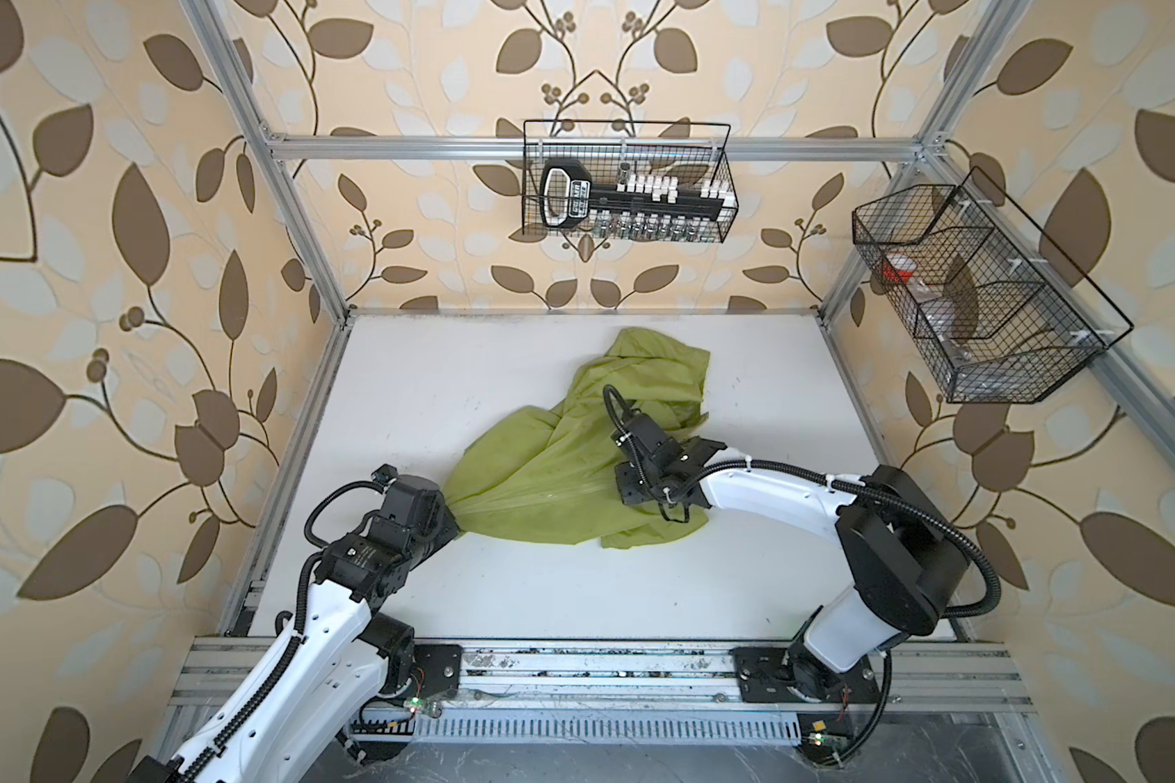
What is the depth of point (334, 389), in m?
1.10
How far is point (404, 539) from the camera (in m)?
0.61
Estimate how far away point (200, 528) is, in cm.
79.6
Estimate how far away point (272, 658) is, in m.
0.48
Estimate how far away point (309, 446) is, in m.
1.02
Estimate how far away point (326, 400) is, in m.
1.09
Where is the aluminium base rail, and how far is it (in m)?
(497, 676), 0.768 m
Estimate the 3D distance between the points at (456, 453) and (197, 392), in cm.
43.0
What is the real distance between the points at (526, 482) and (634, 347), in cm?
40.9
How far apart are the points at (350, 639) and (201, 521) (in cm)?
43.3
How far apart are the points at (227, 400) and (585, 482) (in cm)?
62.8
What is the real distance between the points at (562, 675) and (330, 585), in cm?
41.1
